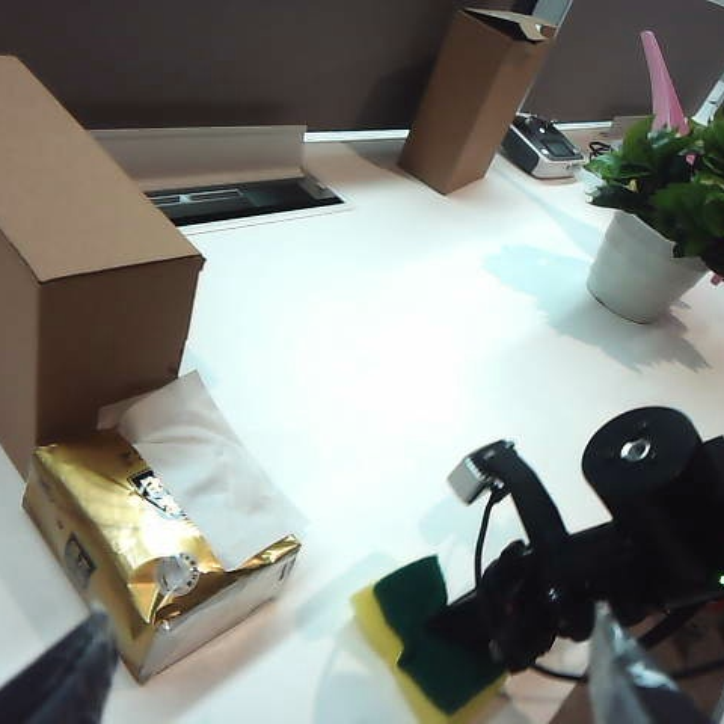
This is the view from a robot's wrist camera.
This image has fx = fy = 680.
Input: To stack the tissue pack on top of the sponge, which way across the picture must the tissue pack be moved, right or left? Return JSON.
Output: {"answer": "right"}
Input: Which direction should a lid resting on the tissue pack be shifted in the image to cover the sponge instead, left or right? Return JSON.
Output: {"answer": "right"}
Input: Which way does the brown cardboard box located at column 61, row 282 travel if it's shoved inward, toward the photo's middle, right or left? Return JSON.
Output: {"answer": "right"}
